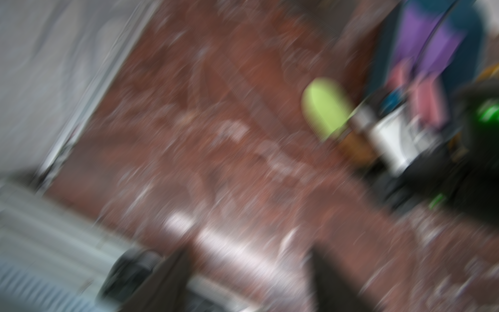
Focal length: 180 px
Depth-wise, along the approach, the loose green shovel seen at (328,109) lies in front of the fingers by 27.2cm.
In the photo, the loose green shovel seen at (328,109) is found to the right of the gripper.
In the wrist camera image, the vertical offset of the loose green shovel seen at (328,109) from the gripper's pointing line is 1.0cm up.
